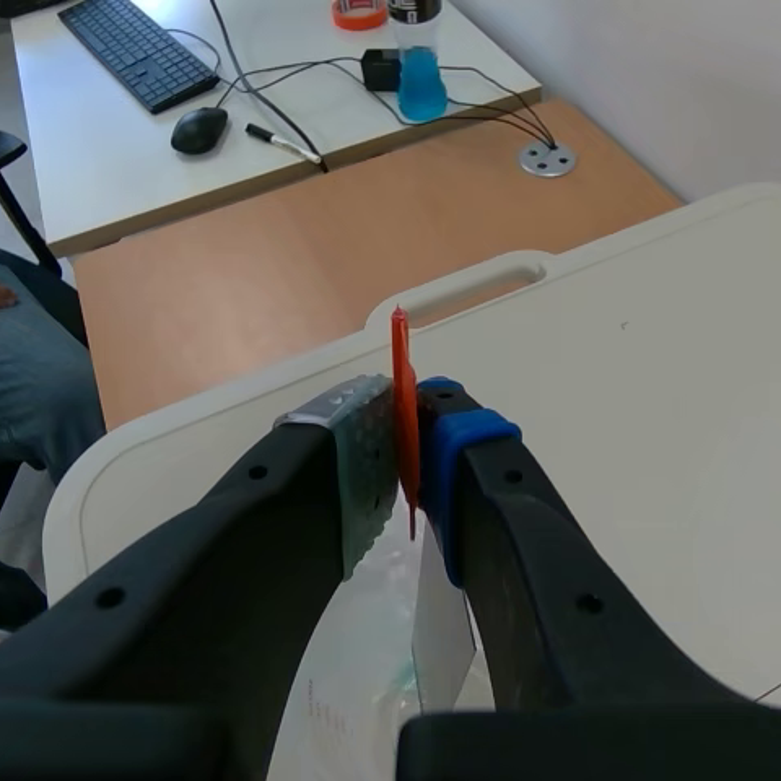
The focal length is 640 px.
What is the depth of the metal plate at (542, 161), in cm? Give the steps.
Physical size ≈ 7.3 cm
Opposite edges: (519, 159), (575, 159)
Size in the image = 575 - 519 = 56 px
Depth = focal length · physical size / size in the image = 640 · 7.3 / 56 = 83.4 cm
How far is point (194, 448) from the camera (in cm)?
34.9
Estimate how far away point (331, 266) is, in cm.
74.1
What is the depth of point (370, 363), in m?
0.380
